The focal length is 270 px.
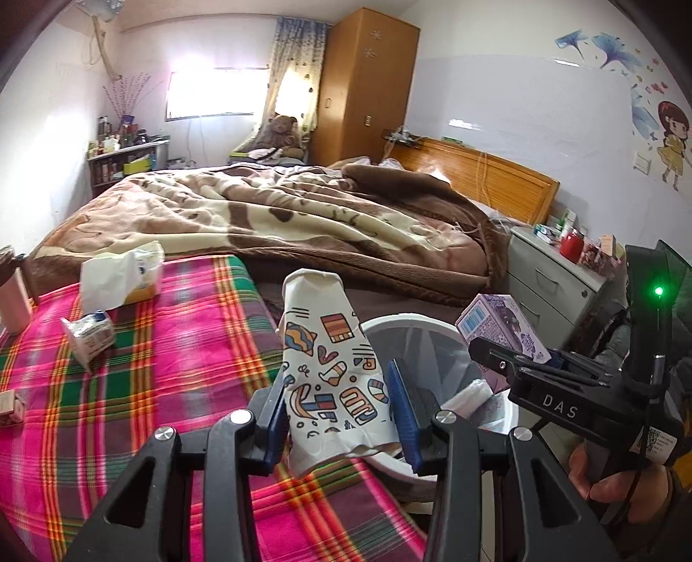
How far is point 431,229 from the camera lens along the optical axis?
905mm

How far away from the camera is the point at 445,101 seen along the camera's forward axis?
140.8 cm

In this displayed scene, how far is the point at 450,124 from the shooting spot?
1437 millimetres

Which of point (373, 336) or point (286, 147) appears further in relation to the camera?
point (286, 147)

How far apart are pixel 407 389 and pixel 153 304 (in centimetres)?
36.7

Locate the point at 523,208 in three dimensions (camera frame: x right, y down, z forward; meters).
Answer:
(0.884, -0.441, 1.020)

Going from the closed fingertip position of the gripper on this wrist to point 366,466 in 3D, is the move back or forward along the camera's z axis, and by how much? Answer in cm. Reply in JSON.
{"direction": "forward", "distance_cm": 6.9}

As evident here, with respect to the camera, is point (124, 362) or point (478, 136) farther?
point (478, 136)

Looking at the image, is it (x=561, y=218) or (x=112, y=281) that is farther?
(x=561, y=218)

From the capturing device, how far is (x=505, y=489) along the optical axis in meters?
0.05

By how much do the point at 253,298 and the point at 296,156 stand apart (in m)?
2.33

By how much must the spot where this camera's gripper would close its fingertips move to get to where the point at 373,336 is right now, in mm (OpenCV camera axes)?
(42, 15, 222)

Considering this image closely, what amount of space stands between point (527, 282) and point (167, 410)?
1.01 metres

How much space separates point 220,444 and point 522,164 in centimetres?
161.8

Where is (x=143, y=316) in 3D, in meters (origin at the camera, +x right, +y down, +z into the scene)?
(-0.269, 0.024, 0.289)

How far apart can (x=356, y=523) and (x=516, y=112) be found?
5.842 ft

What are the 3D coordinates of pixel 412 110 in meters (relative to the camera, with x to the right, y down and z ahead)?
(0.574, -1.536, 1.722)

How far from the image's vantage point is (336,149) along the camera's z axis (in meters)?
1.87

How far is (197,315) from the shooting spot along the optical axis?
12.30 inches

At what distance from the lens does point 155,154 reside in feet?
5.04

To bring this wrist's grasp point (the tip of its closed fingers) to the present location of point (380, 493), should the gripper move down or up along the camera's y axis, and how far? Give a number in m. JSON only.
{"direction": "down", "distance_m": 0.128}

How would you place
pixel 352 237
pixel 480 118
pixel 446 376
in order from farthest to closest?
pixel 480 118, pixel 352 237, pixel 446 376

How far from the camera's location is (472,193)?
4.262 ft

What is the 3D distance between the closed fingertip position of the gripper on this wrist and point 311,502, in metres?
0.13

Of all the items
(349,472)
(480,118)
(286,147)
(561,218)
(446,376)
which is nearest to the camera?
(349,472)

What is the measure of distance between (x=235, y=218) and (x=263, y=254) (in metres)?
0.32

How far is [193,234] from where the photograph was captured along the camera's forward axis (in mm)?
566
